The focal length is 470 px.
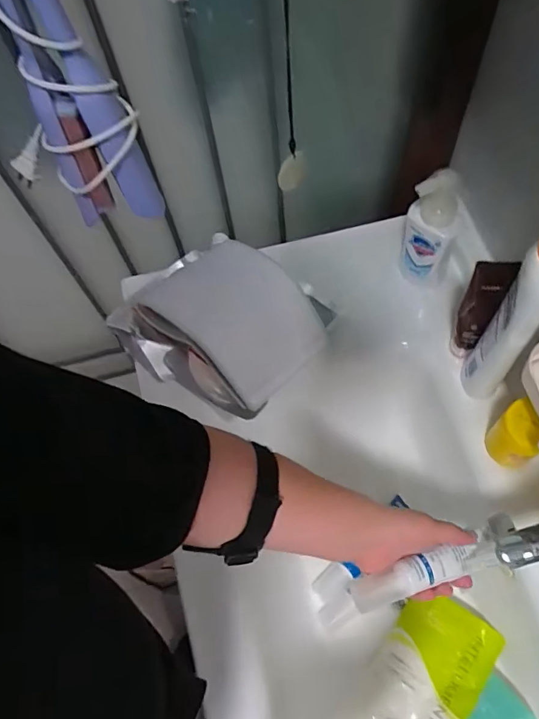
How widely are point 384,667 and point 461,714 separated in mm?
105

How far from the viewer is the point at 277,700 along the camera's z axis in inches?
20.88

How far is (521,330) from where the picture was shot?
1.460 feet

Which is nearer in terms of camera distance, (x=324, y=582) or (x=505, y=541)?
(x=505, y=541)

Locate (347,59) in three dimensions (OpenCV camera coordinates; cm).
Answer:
(12.1, -42.0, 75.4)

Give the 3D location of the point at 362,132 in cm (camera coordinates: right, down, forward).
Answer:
(17.0, -37.8, 87.4)

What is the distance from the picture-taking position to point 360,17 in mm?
679

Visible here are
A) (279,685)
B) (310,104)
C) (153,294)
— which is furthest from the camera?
(310,104)

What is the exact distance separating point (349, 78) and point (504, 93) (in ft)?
0.90

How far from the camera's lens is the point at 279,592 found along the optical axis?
59.4 cm

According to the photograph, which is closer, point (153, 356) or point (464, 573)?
point (464, 573)

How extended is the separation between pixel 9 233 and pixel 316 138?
524 millimetres

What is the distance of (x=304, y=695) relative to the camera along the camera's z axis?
1.743ft

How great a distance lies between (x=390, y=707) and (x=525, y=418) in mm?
390

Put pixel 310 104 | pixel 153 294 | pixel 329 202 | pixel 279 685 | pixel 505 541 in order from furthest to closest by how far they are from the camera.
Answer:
pixel 329 202 > pixel 310 104 > pixel 153 294 > pixel 279 685 > pixel 505 541

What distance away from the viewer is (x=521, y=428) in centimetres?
49.2

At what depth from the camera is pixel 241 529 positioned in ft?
1.17

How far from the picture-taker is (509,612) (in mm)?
529

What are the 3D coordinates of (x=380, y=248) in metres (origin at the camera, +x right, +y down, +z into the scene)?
(0.169, -0.156, 0.717)

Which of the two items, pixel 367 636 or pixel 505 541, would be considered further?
pixel 367 636

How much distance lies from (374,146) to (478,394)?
1.738 feet

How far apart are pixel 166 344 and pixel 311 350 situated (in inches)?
7.05

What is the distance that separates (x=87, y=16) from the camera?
512 millimetres
